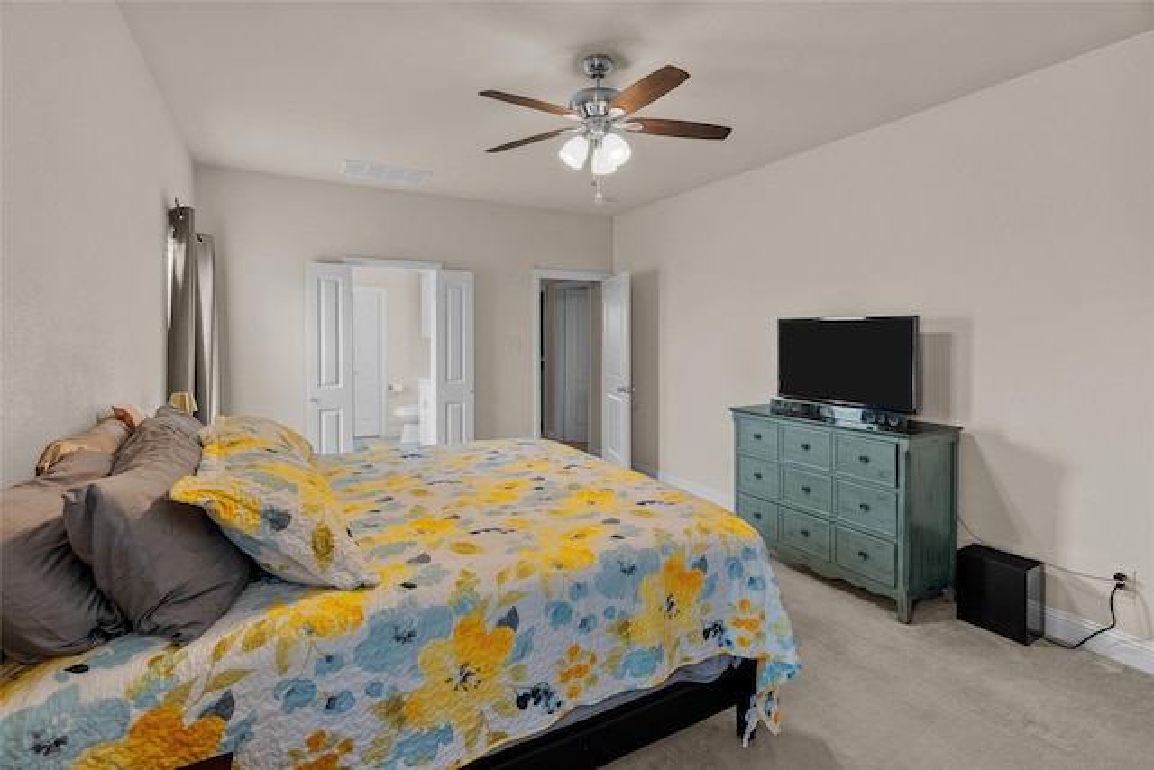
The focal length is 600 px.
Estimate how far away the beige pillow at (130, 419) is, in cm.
220.1
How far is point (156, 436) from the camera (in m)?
1.939
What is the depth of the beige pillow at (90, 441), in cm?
181.2
